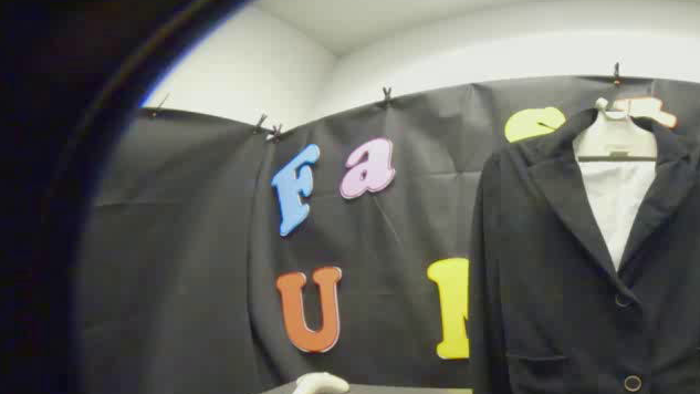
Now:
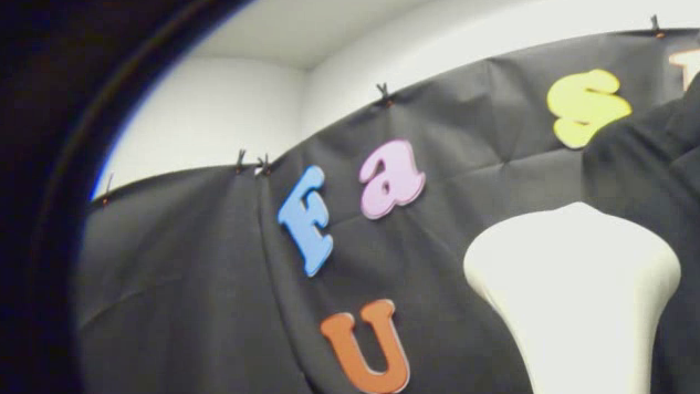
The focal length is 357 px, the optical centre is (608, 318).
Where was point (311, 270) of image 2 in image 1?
[284, 230]
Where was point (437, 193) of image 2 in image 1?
[401, 187]
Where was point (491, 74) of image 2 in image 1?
[470, 98]
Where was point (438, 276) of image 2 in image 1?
[383, 257]
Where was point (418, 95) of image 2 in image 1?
[411, 104]
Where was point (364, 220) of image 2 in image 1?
[339, 198]
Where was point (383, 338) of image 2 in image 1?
[325, 300]
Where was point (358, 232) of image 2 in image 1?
[331, 207]
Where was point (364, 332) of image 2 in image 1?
[311, 292]
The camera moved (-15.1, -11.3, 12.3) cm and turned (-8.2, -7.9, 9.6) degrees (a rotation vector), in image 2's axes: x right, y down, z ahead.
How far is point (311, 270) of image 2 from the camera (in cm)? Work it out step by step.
In image 1: (284, 230)
Lens distortion: too large to triangulate
Depth by eye ~ 76.1 cm
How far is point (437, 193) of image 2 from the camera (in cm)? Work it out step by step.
In image 1: (401, 187)
Lens distortion: too large to triangulate
Depth by eye ~ 73.3 cm
